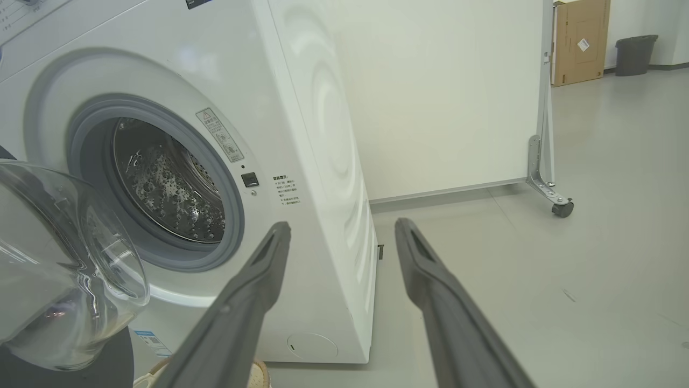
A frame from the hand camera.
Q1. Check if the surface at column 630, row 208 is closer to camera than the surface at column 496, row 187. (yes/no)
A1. Yes

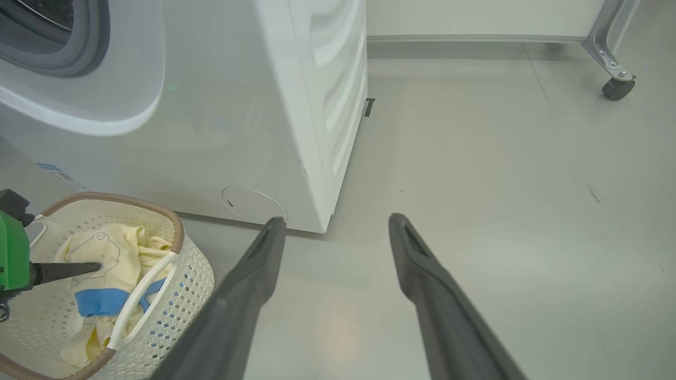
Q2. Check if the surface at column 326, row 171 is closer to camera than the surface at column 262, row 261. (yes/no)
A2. No

